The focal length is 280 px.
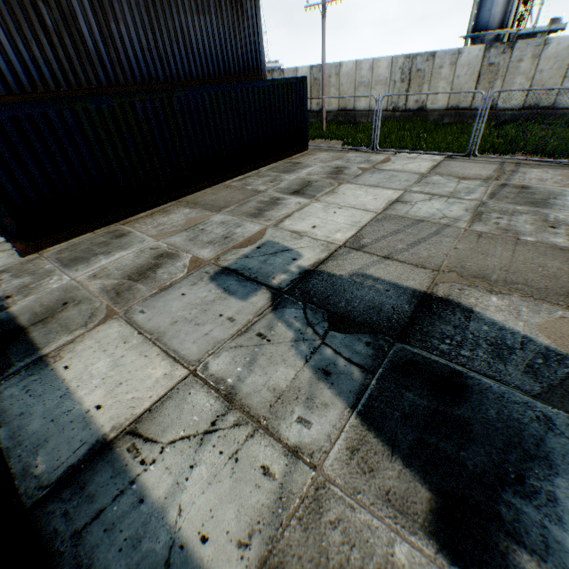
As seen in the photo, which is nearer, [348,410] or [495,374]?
[348,410]

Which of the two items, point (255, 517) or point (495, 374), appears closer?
point (255, 517)

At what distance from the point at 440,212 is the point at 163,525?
7.86 metres

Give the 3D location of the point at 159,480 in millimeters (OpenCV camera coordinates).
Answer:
(-1203, 1888, 2740)

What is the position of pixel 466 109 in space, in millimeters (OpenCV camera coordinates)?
(10594, -10180, 16578)

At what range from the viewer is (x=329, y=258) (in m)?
5.80

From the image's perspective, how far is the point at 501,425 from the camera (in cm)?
291

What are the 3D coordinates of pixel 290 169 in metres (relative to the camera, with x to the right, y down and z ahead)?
(0.24, -4.70, 11.62)

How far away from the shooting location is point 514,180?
8.59 meters

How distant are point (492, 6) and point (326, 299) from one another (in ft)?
122

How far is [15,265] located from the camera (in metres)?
6.59

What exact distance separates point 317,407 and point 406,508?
116 cm

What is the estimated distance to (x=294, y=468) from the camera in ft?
8.98

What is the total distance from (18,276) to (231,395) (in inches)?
235

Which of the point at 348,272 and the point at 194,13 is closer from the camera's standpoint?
the point at 348,272

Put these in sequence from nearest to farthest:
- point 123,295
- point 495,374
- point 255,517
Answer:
1. point 255,517
2. point 495,374
3. point 123,295

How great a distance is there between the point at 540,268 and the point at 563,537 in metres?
4.25

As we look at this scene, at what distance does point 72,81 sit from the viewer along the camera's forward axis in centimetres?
848

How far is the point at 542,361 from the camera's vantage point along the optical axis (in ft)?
11.4

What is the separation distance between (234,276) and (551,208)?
7.75 metres

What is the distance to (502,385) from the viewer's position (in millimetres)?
3268

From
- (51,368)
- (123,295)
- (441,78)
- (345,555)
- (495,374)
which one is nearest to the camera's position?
(345,555)

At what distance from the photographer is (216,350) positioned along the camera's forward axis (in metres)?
4.02
